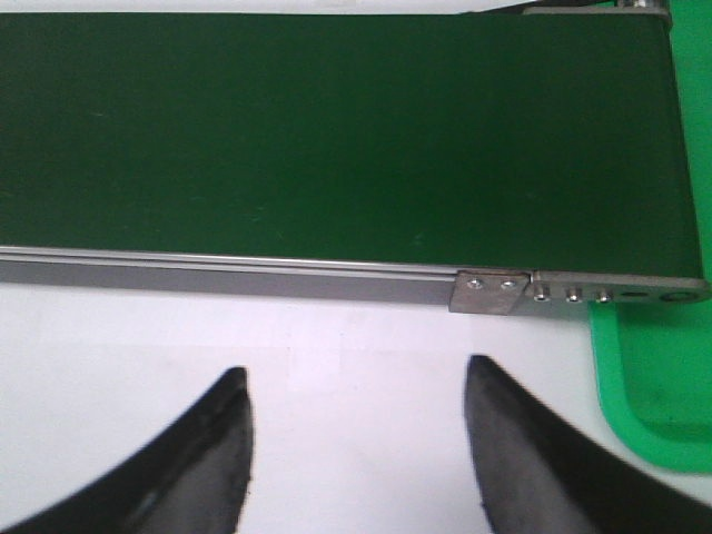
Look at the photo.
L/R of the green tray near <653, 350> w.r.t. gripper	right
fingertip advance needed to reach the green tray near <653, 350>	0.170 meters
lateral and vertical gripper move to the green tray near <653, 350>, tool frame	right by 0.162 meters, down by 0.086 meters
